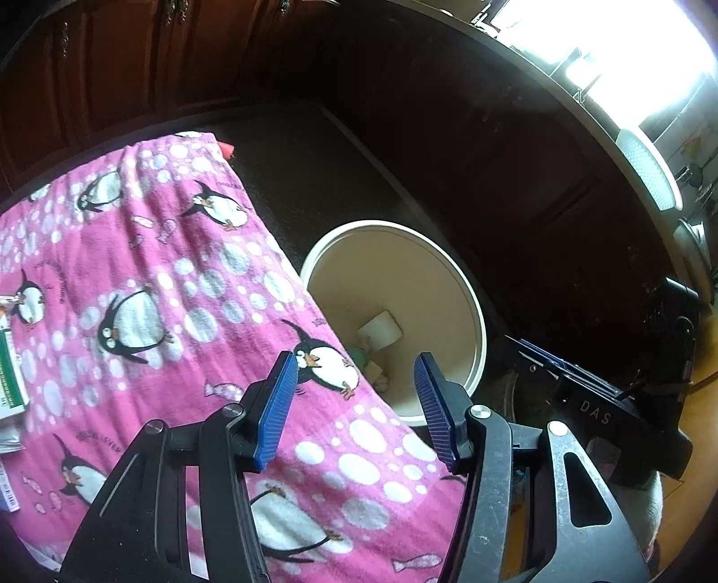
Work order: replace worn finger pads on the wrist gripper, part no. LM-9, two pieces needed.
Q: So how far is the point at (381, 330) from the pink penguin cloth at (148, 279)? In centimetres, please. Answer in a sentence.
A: I get 43.3 centimetres.
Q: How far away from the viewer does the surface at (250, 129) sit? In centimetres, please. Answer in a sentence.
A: The camera is 104.2 centimetres from the surface at (250, 129).
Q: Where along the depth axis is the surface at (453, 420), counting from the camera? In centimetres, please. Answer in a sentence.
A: Its depth is about 7.4 centimetres.
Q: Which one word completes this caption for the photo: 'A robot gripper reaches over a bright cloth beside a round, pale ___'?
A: Bin
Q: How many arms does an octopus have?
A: An octopus has eight arms.
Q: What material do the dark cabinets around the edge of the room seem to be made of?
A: Wood
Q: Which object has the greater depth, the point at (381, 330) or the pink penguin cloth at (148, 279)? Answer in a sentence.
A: It's the point at (381, 330).
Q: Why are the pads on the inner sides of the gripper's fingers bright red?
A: They aren't red; the pads are blue.
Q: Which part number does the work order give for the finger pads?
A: Part no. LM-9
